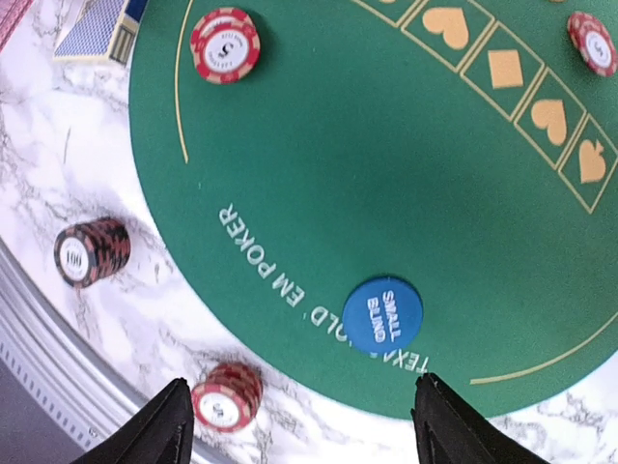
(1) In the actual world, the spot at pixel (x=334, y=169) is how far from the spot at pixel (x=466, y=260), in millimetres? A rough figure will do.
Solution: 97 mm.
(2) the spot at pixel (x=81, y=337) vs the spot at pixel (x=466, y=260), which is further away
Solution: The spot at pixel (x=81, y=337).
(3) Guess how far the spot at pixel (x=137, y=169) is from the lens. I need it in millimetres. A rough figure will do.
Solution: 198 mm.
(4) Can you tell if the spot at pixel (x=334, y=169) is more than 80 mm away from the camera? (yes/no)
Solution: Yes.
